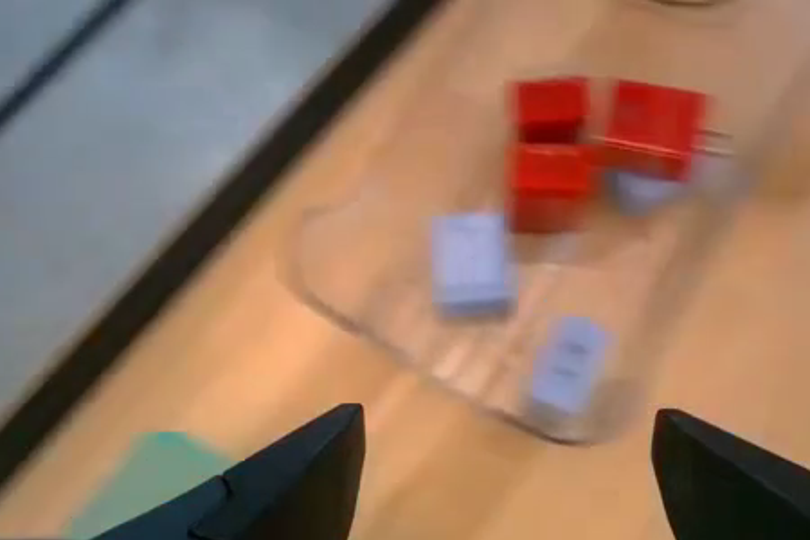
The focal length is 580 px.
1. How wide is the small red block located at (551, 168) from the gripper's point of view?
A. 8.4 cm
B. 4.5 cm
B
